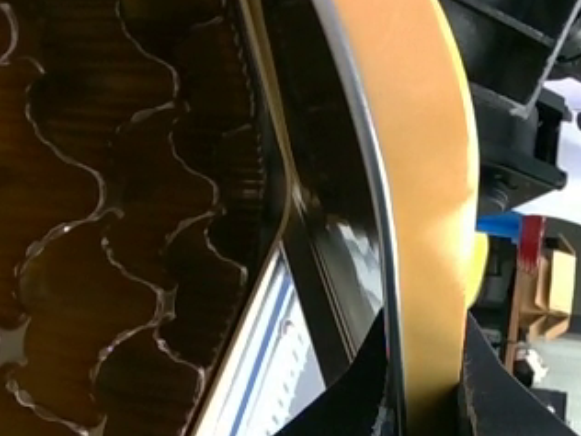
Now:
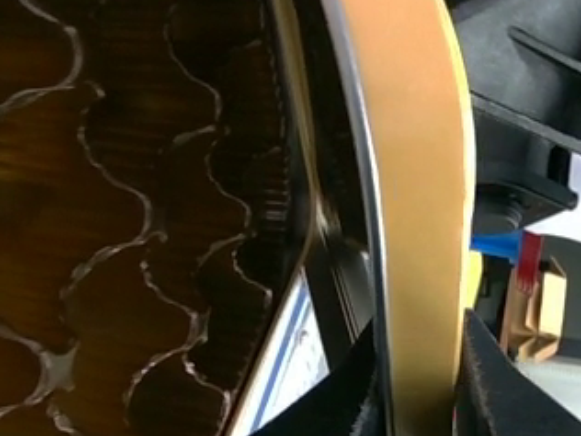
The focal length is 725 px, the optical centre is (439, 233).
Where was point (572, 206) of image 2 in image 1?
[561, 186]
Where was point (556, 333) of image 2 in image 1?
[566, 311]
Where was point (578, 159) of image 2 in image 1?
[566, 135]
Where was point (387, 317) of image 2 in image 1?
moved
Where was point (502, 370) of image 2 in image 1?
on the gripper
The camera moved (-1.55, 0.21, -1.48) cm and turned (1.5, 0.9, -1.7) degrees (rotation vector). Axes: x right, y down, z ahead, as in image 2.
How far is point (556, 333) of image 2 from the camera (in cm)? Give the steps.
Match in image 1: (566, 311)
Lens distortion: small
With the camera's turn undone = (566, 311) rotated by (-1.5, -0.9, 1.7) degrees = (552, 334)
Shift in x = 552 − 556 = -4 px, too small to triangulate
Estimated depth ≈ 311.3 cm
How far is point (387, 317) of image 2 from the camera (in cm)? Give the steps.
Match in image 1: it moved, so can't triangulate
Estimated depth ≈ 10.6 cm
